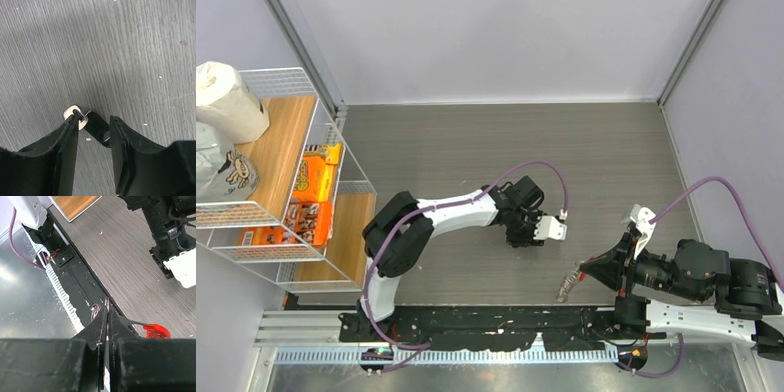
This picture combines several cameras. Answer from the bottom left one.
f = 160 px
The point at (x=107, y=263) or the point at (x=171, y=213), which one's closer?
The point at (x=171, y=213)
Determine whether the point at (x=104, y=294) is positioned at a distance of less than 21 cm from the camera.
Nope
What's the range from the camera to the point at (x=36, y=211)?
43.5 cm
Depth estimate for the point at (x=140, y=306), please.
41.6 cm
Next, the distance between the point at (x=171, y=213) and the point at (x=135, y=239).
25.2 cm
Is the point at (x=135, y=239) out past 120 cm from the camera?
Nope
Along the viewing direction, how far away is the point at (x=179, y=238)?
27.3 cm
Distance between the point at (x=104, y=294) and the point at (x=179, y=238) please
25.4 cm
